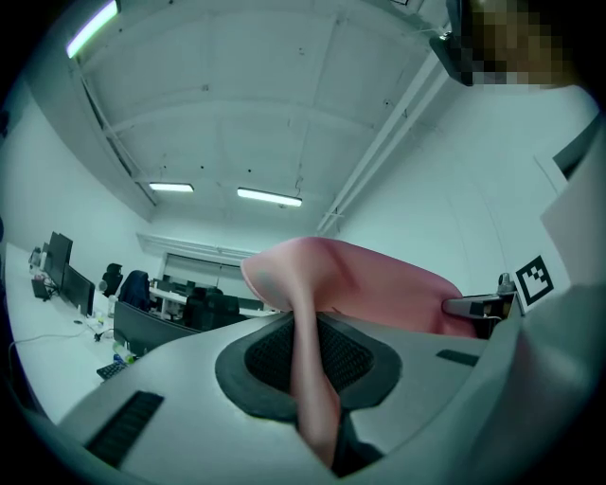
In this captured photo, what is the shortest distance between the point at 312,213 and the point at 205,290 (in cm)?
288.8

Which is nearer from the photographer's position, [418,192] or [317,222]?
[418,192]

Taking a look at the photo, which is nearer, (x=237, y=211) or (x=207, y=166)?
(x=207, y=166)

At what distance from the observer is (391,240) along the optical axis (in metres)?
1.632

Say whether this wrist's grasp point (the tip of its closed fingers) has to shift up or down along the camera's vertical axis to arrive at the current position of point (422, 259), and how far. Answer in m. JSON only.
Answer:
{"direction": "down", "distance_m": 0.114}

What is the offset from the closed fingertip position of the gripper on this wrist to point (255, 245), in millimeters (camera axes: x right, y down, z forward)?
(-1270, 52, 3427)

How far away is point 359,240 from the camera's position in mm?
2413

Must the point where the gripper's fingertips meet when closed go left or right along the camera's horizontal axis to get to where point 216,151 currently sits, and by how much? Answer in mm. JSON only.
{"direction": "left", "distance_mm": 1629}

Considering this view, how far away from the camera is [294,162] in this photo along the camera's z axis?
239.7 centimetres

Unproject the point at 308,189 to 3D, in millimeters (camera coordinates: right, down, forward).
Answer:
(79, -1130, 3002)

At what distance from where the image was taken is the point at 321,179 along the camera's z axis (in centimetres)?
271.3

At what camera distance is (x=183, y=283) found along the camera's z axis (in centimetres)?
307.4

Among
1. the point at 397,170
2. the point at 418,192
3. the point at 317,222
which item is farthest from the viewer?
the point at 317,222

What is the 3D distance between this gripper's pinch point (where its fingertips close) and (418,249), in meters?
1.573

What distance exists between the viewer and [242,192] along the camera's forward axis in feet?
7.601

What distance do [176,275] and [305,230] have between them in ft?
12.595

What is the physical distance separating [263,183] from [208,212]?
6.537ft

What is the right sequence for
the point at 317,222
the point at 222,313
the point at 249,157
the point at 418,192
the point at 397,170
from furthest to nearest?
the point at 317,222
the point at 249,157
the point at 397,170
the point at 418,192
the point at 222,313

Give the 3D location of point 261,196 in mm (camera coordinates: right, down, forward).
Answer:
(-749, -794, 2387)

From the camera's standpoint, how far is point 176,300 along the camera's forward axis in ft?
8.094

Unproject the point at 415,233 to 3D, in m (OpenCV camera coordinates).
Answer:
(1.153, -0.086, 1.273)

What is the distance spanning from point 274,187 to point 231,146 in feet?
3.880

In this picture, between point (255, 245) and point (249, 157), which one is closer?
point (249, 157)

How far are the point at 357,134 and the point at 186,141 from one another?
2.972 meters

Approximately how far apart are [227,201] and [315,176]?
90.46 inches

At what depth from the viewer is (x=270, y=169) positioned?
2.551 meters

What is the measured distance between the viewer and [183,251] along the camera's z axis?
3.112 metres
